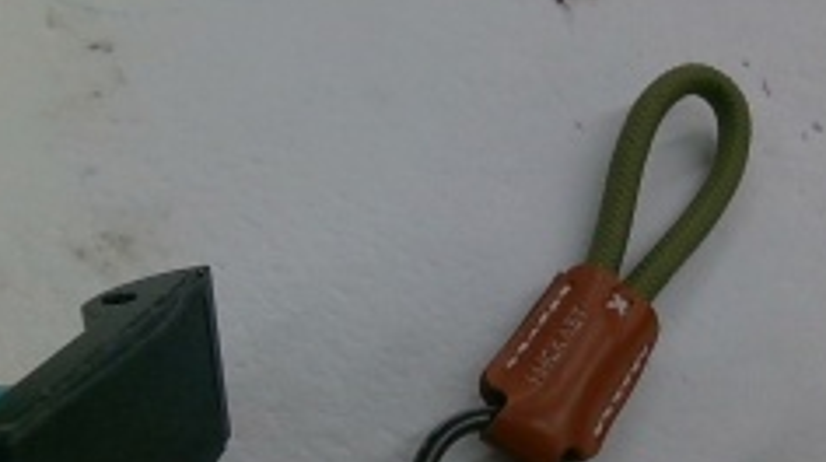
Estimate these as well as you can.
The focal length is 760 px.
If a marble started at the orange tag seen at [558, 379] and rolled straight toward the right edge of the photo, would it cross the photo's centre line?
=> no
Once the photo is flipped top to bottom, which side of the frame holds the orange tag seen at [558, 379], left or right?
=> right
